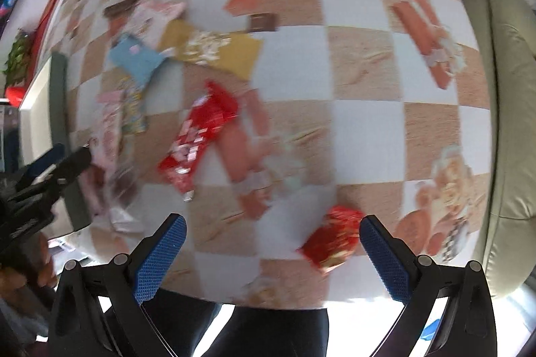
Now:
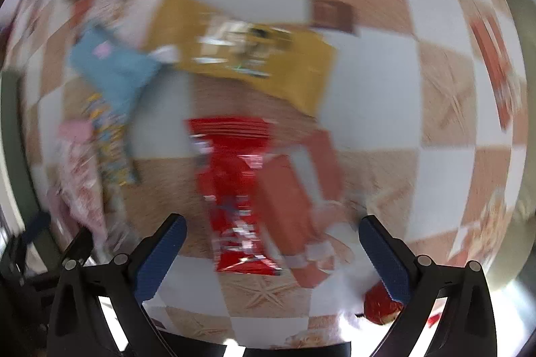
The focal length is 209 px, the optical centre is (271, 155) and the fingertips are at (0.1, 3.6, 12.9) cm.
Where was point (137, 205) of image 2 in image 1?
[142, 147]
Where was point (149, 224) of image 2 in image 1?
[147, 160]
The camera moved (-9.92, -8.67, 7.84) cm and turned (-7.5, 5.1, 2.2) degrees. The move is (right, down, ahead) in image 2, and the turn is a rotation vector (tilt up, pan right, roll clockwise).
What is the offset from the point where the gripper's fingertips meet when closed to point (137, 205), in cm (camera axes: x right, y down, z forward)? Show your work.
Match in image 1: (142, 147)
Lens distortion: too large to triangulate
Estimated depth: about 10.9 cm
Right of the camera: about -8.5 cm
Down from the camera: about 3.2 cm
Offset = (right, down, depth) - fingertips = (-8.5, 3.2, 10.9) - (0.1, 3.6, 12.9) = (-8.6, -0.4, -2.0) cm
Between the fingers? no
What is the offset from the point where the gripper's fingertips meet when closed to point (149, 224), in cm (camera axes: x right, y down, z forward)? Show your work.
Match in image 1: (147, 160)
Lens distortion: too large to triangulate
Estimated depth: about 11.2 cm
Right of the camera: about -7.8 cm
Down from the camera: about 4.4 cm
Offset = (right, down, depth) - fingertips = (-7.8, 4.4, 11.2) - (0.1, 3.6, 12.9) = (-7.9, 0.8, -1.7) cm
Between the fingers? no
